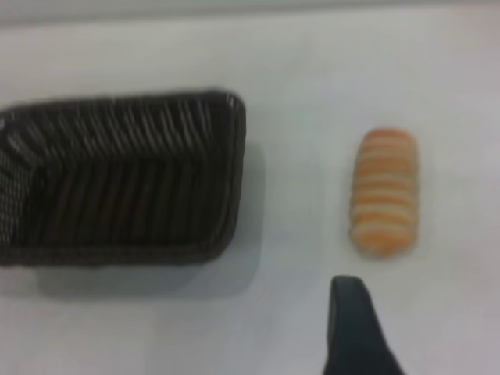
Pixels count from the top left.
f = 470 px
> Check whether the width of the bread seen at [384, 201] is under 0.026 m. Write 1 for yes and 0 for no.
0
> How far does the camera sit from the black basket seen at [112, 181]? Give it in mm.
554
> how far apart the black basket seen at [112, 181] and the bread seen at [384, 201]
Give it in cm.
31
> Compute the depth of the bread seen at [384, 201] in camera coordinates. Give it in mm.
445
